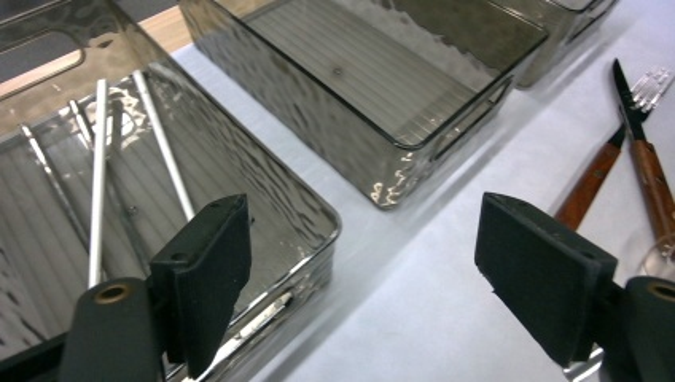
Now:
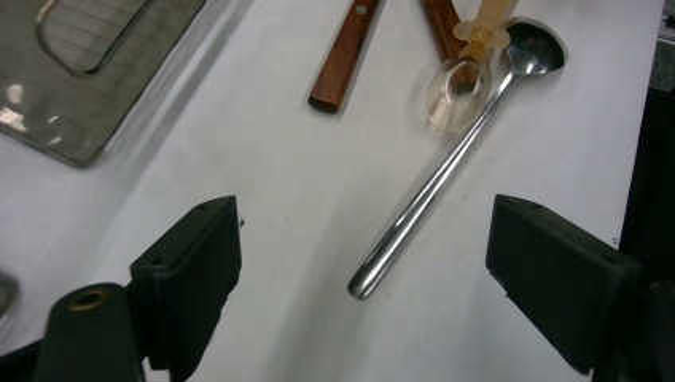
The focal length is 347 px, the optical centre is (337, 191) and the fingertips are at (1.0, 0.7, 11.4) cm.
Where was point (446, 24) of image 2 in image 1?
[665, 206]
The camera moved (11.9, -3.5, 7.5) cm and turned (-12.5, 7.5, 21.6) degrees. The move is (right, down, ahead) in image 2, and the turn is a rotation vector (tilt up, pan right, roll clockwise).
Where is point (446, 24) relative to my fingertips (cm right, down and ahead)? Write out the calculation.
Match in image 1: (665, 206)
Lens distortion: small
With the camera's turn undone = (665, 206) rotated by (12.5, -7.5, -21.6) degrees = (573, 26)
Shift in x = 573 - 446 = 127 px
Pixels from centre = 573 - 337 = 236 px
Depth = (focal length * move right - pixels from centre * move ahead) / shift = (347 * 11.9 - 236 * 7.5) / 127 = (4129.3 - 1770) / 127 = 2359.3 / 127 = 18.6 cm
Right of the camera = (x - centre x) * depth / focal length = (446 - 337) * 18.6 / 347 = 5.8 cm
Down from the camera = (y - centre y) * depth / focal length = (24 - 191) * 18.6 / 347 = -9.0 cm
Offset = (right, down, depth) - fingertips = (5.8, -9.0, 18.6) - (1.0, 0.7, 11.4) = (4.8, -9.7, 7.2) cm
Would the fingertips close on that exact spot? no
